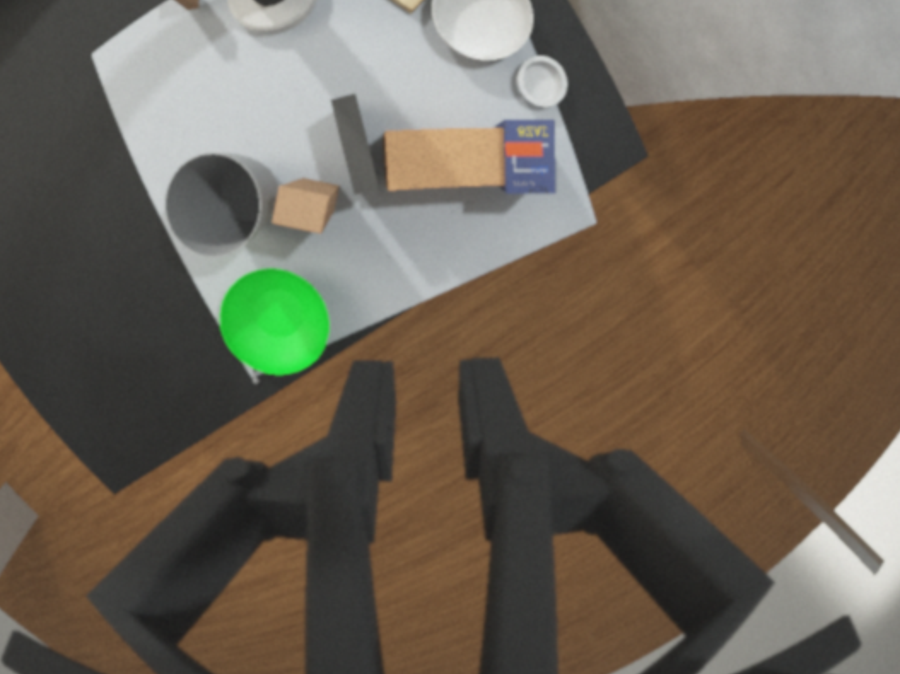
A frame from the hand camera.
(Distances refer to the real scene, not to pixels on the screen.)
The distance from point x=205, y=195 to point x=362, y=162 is 0.160 m.
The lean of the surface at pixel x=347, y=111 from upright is 90 deg.
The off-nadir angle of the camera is 26 deg.
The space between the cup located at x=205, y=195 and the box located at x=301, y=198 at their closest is 0.011 m.
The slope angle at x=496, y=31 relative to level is 0 deg.
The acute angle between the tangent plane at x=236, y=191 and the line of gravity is 90 deg.
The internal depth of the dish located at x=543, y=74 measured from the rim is 0.014 m.
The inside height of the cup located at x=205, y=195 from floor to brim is 0.114 m.
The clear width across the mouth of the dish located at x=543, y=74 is 0.044 m.
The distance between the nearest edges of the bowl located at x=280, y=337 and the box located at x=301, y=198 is 0.060 m.
